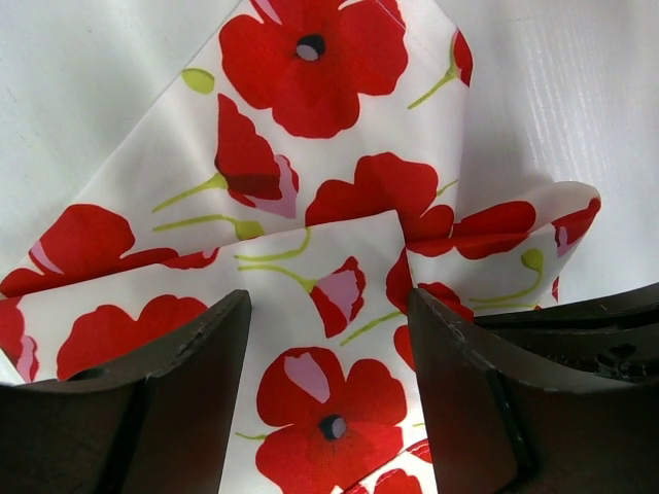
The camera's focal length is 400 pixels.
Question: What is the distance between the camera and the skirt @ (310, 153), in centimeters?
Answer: Estimated at 14.9 cm.

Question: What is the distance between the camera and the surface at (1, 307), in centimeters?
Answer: Estimated at 13.8 cm.

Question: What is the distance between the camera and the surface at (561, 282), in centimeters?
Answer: Estimated at 19.3 cm.

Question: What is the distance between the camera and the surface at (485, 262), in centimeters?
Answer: Estimated at 15.1 cm.

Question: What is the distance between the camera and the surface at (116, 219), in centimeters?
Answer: Estimated at 14.2 cm.

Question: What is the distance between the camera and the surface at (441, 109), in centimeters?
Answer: Estimated at 14.5 cm.

